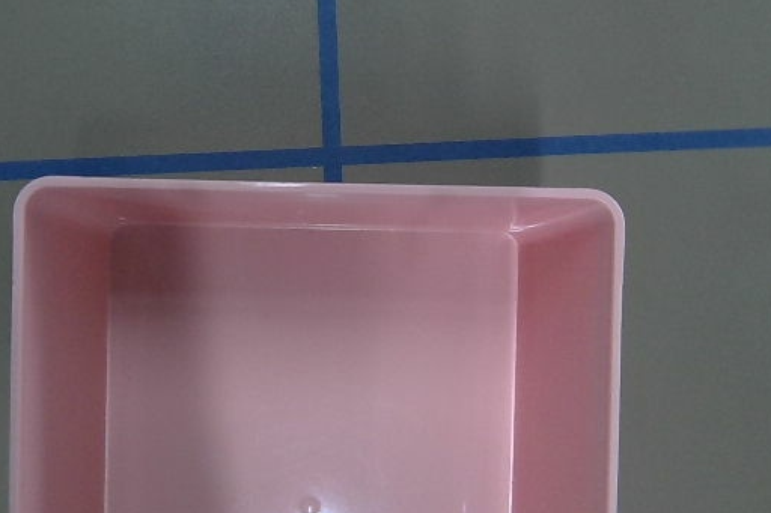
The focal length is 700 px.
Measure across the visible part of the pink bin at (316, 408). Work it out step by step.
True size: about 24.6 cm
Edges: (13, 413), (616, 420)
Apparent size = sqrt((616 - 13)^2 + (420 - 413)^2) = 603 px
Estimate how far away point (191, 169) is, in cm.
38.3
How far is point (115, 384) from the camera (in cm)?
38.1
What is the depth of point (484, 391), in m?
0.385
